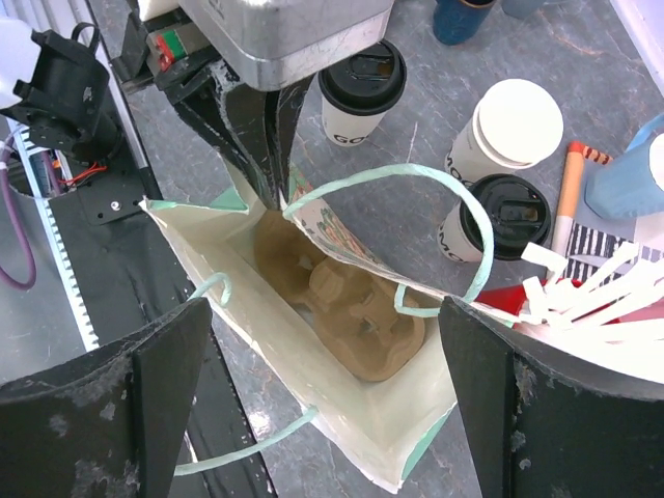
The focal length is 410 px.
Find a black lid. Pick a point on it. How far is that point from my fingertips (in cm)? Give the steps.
Where the fingertips would meet: at (324, 306), depth ≈ 14.9 cm
Black lid: at (365, 83), depth ≈ 39.4 cm
Ahead = object depth - fingertip depth = 39.4 - 14.9 = 24.5 cm
Right of the fingertips ≈ 3.7 cm
Down from the fingertips ≈ -18.3 cm
Total distance = √(ahead² + right² + down²) = √(24.5² + 3.7² + (-18.3)²) = 30.8 cm
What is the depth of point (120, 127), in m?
0.479
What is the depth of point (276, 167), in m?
0.212
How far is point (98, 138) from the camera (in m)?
0.426
